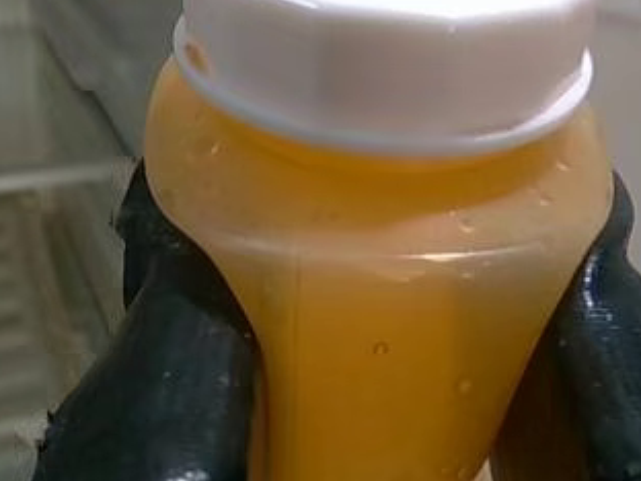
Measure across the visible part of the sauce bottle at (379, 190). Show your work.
Real size ≈ 3.7 cm
Edges: (161, 203), (608, 177)
Size in pixels = sqrt((608 - 161)^2 + (203 - 177)^2) = 448 px
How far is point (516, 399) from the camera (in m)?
0.076
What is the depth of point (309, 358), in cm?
6.7
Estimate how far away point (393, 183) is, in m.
0.062
